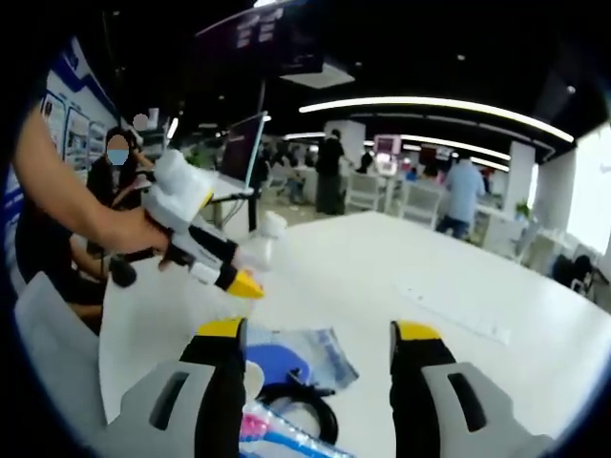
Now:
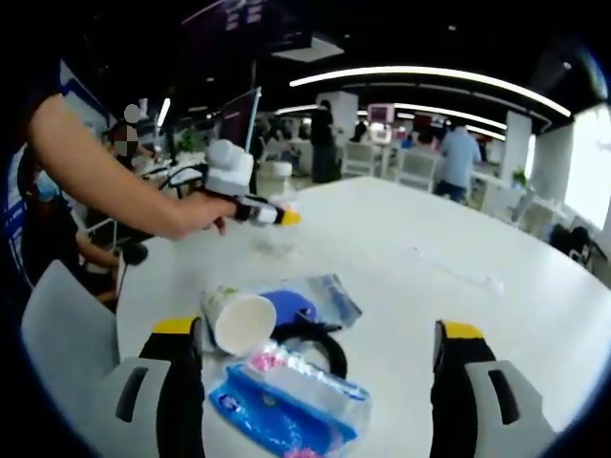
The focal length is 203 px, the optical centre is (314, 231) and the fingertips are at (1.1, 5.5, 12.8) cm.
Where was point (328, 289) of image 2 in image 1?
[324, 347]
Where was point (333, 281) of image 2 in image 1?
[330, 338]
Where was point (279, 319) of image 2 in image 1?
[267, 379]
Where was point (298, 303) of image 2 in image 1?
[289, 361]
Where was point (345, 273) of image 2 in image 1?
[342, 325]
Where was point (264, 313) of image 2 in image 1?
[250, 375]
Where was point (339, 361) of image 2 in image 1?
[330, 428]
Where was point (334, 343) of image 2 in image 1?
[327, 409]
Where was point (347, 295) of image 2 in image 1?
[343, 355]
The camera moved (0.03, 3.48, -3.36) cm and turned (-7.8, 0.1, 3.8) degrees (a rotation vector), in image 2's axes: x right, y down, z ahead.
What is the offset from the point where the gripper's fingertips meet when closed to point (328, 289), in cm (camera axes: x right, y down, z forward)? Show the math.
In image 1: (324, 347)
Lens distortion: too large to triangulate
Depth: about 29.8 cm
Right of the camera: about 2.1 cm
Down from the camera: about 8.7 cm
Offset = (right, down, depth) - fingertips = (2.1, 8.7, 29.8) - (1.1, 5.5, 12.8) = (1.0, 3.2, 17.0) cm
Would closing now pinch that exact spot? no
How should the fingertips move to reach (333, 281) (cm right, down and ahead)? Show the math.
In image 1: (330, 338)
Lens distortion: too large to triangulate
Depth: about 30.8 cm
Right of the camera: about 2.9 cm
Down from the camera: about 7.8 cm
Offset = (right, down, depth) - fingertips = (2.9, 7.8, 30.8) - (1.1, 5.5, 12.8) = (1.8, 2.3, 18.0) cm
Would closing now pinch that exact spot? no
